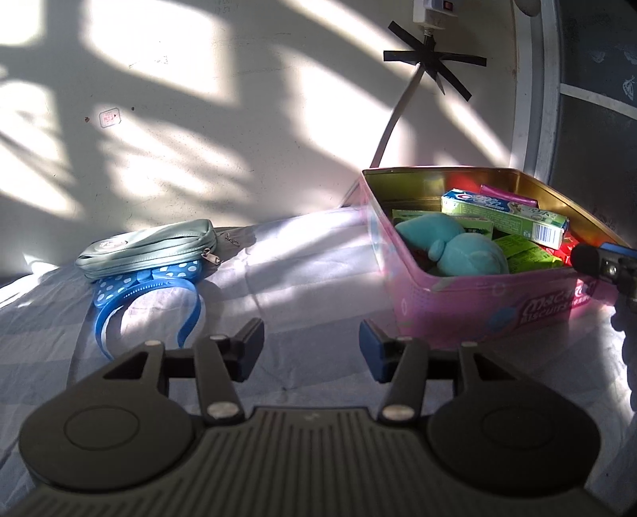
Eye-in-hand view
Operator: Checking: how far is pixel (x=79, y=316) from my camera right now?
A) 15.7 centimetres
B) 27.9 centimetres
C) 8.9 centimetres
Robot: B
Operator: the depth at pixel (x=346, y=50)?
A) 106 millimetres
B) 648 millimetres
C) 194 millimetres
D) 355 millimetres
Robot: D
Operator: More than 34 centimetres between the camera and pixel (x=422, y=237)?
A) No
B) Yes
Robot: A
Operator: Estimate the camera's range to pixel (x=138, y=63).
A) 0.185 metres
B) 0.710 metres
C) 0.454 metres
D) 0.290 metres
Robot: D
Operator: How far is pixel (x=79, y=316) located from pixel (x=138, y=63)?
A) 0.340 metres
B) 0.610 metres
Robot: A
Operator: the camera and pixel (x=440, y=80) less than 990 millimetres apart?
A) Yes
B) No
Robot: A
